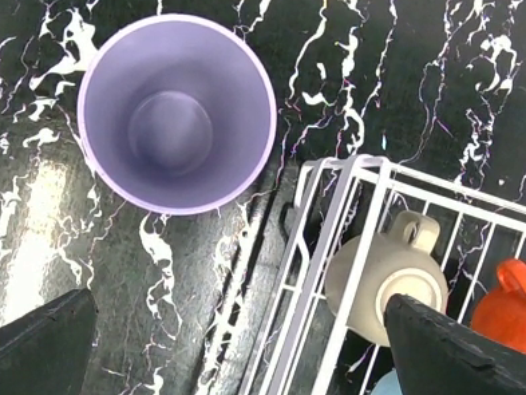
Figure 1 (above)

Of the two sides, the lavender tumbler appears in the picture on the left.
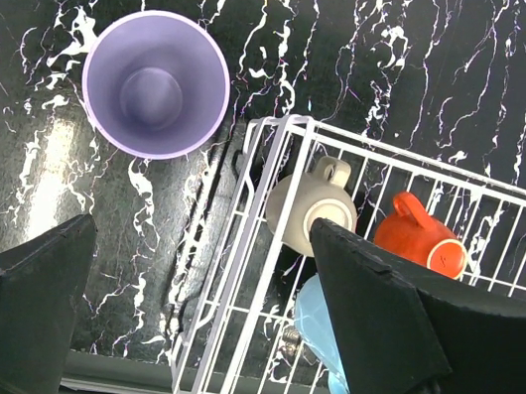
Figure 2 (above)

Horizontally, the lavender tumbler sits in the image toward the left.
